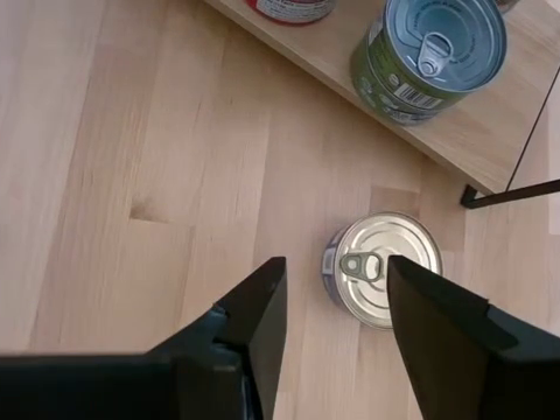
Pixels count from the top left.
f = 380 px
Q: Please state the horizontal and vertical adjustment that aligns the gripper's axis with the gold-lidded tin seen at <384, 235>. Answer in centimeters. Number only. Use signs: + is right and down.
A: (5.3, 5.9)
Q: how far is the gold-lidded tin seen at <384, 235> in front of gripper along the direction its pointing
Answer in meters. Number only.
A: 0.158
